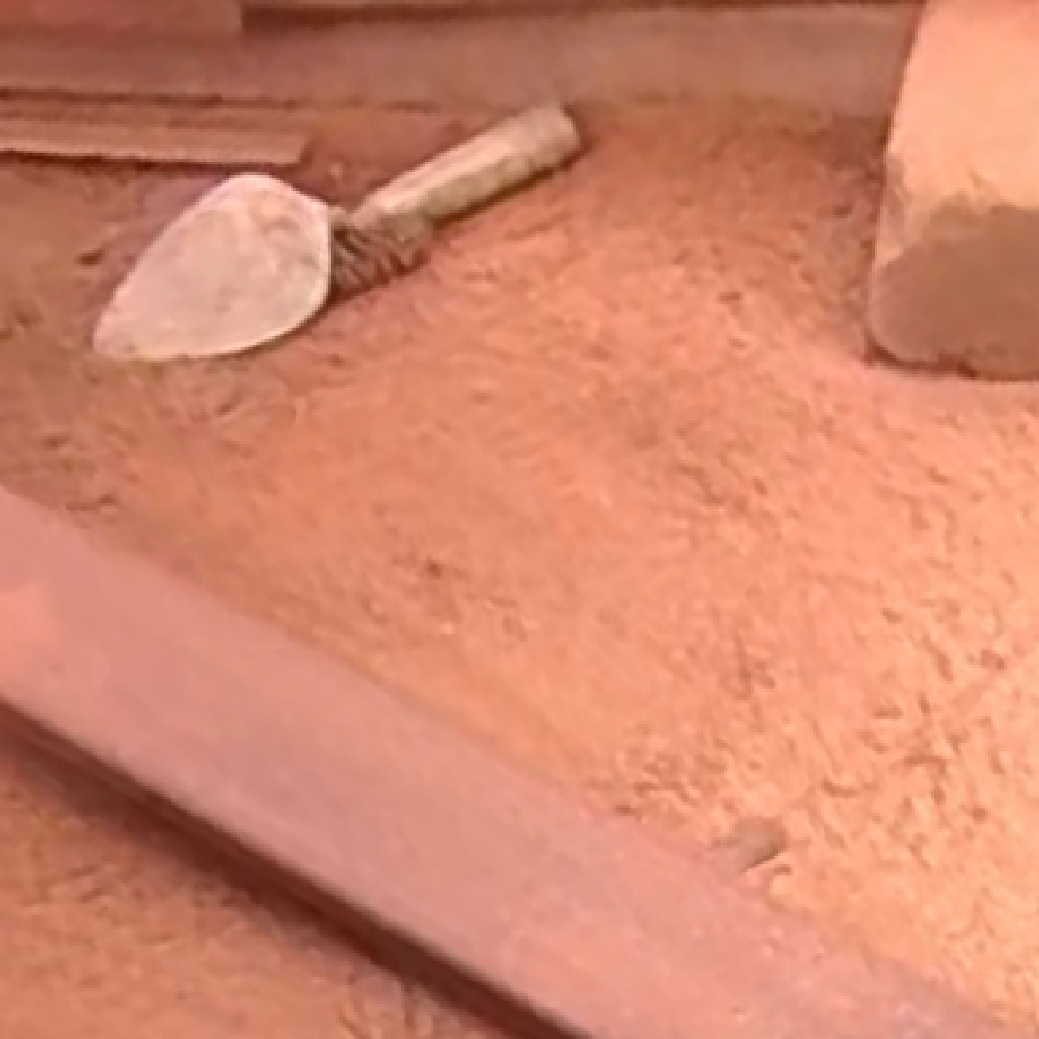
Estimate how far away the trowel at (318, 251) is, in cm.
102.8
